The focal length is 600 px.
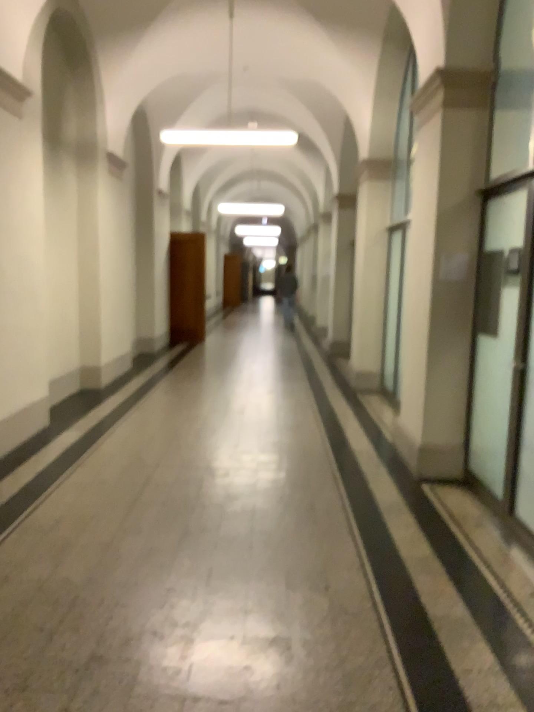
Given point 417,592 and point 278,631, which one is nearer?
point 278,631

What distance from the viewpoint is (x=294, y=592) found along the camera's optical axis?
2932 millimetres

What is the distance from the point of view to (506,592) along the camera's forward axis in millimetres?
2982

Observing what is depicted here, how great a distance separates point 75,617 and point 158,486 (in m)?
1.60

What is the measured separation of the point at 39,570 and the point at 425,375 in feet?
10.0

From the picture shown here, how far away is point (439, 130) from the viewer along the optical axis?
176 inches

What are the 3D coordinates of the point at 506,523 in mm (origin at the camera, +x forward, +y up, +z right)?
(3777, -1058, 1490)

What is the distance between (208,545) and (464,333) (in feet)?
8.19

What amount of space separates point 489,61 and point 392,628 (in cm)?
388

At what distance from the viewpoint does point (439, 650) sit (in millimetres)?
2496

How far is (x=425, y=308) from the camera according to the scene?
15.6ft

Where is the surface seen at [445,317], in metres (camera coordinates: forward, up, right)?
(4.59, 0.28, 1.34)

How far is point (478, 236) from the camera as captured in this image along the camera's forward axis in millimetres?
4641

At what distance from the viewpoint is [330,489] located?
170 inches

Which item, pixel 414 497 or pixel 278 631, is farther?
pixel 414 497

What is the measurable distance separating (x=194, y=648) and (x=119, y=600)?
512 millimetres

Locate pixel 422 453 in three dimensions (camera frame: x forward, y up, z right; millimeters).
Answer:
(4691, -773, 1202)

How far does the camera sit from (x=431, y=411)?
468 cm

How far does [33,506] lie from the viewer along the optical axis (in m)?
3.88

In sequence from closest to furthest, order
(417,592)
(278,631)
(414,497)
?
(278,631), (417,592), (414,497)

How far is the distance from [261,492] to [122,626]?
5.62 ft

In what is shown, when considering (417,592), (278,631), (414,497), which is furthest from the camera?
(414,497)
